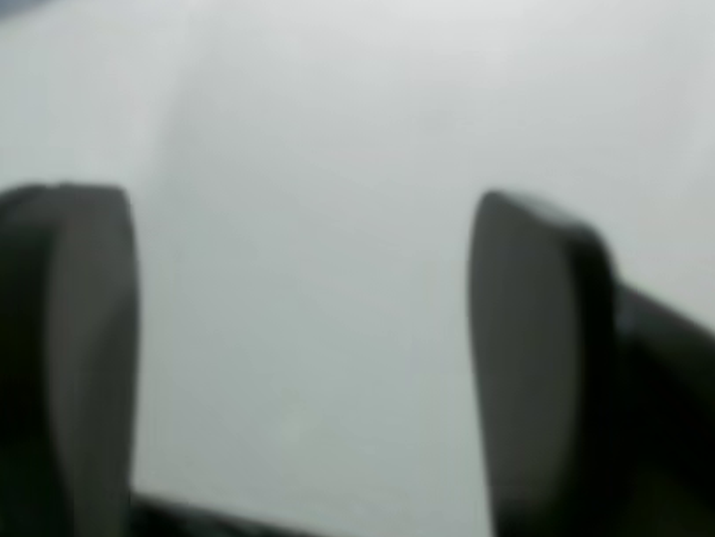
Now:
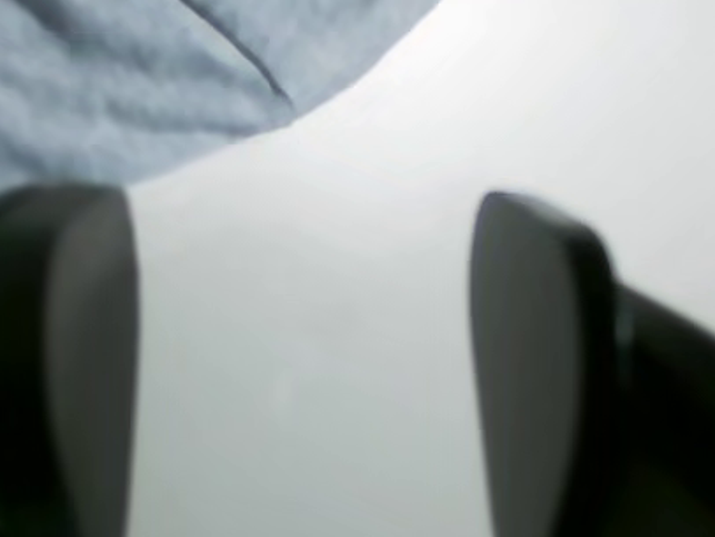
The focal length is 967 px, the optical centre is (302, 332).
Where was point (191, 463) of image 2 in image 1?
[300, 253]
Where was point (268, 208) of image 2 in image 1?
out of view
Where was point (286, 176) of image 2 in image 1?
out of view
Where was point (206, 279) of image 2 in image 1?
[305, 46]
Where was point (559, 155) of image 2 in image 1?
out of view
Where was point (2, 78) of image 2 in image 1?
out of view
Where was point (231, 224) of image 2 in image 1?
out of view
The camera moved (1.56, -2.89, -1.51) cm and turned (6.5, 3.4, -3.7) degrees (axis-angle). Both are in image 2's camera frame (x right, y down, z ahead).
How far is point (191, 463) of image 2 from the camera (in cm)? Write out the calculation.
Same point in image 1: (300, 253)
Lens distortion: small
With the camera's turn undone = (300, 253) rotated by (-6.5, -3.4, 3.7) degrees = (244, 361)
Disparity in y = 361 - 463 = -102 px
Pixels from centre = 361 - 332 = 29 px
Depth = (focal length * move down - pixels from centre * move ahead) / disparity = (967 * (-2.89) - 29 * (-1.51)) / (-102) = (-2794.63 - (-43.79)) / (-102) = -2750.84 / (-102) = 27.0 cm
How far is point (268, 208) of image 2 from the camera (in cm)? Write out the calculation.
Same point in image 1: out of view, so can't triangulate
Depth by eye ≈ 26.7 cm
